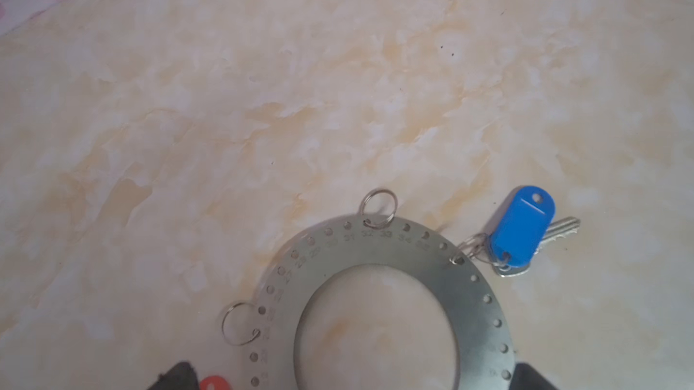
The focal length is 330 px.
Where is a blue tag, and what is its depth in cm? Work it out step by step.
Position in the image: (517, 235)
Edge pixels: (503, 260), (544, 190)
Apparent size = sqrt((544 - 503)^2 + (260 - 190)^2) = 81 px
True size: about 4.5 cm
Depth = focal length * true size / apparent size = 330 * 4.5 / 81 = 18.3 cm
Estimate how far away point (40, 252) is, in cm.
22.3
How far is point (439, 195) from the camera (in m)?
0.20
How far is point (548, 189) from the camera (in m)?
0.19
